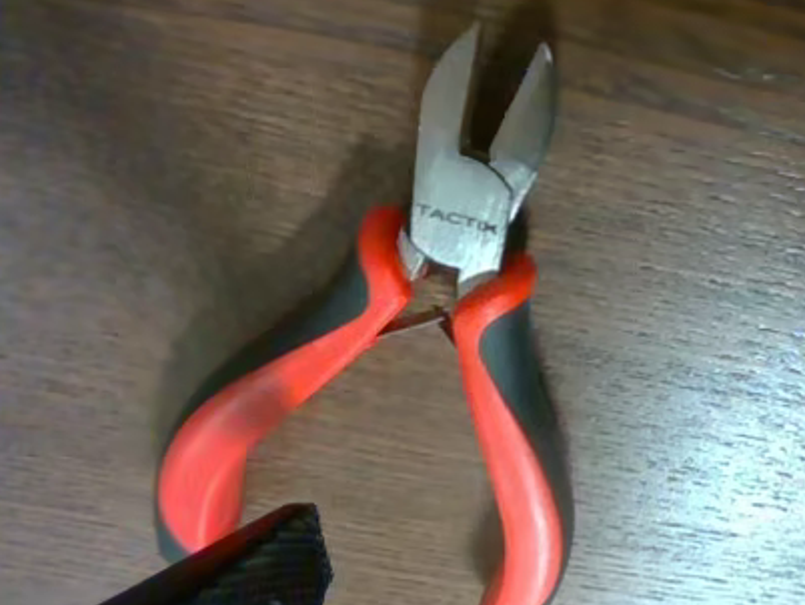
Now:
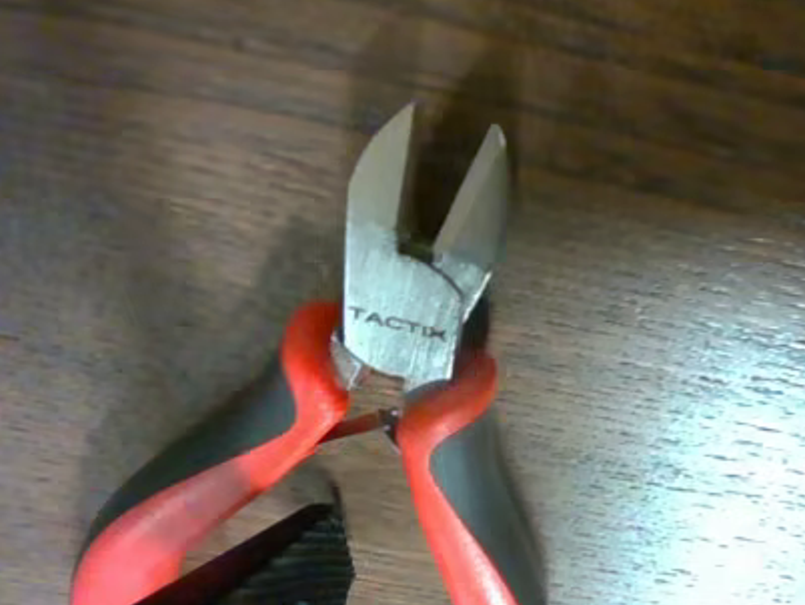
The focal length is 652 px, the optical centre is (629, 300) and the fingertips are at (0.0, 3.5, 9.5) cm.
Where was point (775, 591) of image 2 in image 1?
[774, 488]
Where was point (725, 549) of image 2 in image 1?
[730, 447]
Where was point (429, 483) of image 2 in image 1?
[477, 362]
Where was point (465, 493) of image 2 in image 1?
[507, 376]
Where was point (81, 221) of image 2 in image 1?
[184, 140]
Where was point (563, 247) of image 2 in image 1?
[593, 160]
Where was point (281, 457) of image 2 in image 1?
[351, 342]
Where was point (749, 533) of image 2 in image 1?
[751, 431]
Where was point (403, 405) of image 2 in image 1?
[455, 300]
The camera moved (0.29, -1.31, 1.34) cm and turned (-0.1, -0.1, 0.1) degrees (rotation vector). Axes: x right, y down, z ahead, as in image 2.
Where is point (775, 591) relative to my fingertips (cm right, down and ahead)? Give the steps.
In image 1: (774, 488)
Lens distortion: small
Corrected for the turn = (774, 488) rotated by (0.1, 0.1, -0.1) degrees = (775, 487)
Shift in y = 487 - 591 = -104 px
Pixels from centre = 487 - 300 = 187 px
Depth = (focal length * move down - pixels from centre * move ahead) / shift = (652 * (-1.31) - 187 * 1.34) / (-104) = (-854.12 - 250.58) / (-104) = -1104.7 / (-104) = 10.6 cm
Right of the camera = (x - centre x) * depth / focal length = (775 - 629) * 10.6 / 652 = 2.4 cm
Down from the camera = (y - centre y) * depth / focal length = (591 - 300) * 10.6 / 652 = 4.7 cm
Offset = (right, down, depth) - fingertips = (2.4, 4.7, 10.6) - (0.0, 3.5, 9.5) = (2.4, 1.2, 1.1) cm
Is that point where the fingertips would close? maybe
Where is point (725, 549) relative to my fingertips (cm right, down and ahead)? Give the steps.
In image 1: (730, 447)
Lens distortion: small
Corrected for the turn = (730, 447) rotated by (0.1, 0.1, -0.1) degrees = (731, 446)
Shift in y = 446 - 549 = -103 px
Pixels from centre = 446 - 300 = 146 px
Depth = (focal length * move down - pixels from centre * move ahead) / shift = (652 * (-1.31) - 146 * 1.34) / (-103) = (-854.12 - 195.64) / (-103) = -1049.76 / (-103) = 10.2 cm
Right of the camera = (x - centre x) * depth / focal length = (725 - 629) * 10.2 / 652 = 1.5 cm
Down from the camera = (y - centre y) * depth / focal length = (549 - 300) * 10.2 / 652 = 3.9 cm
Offset = (right, down, depth) - fingertips = (1.5, 3.9, 10.2) - (0.0, 3.5, 9.5) = (1.5, 0.4, 0.7) cm
Is that point where the fingertips would close? yes
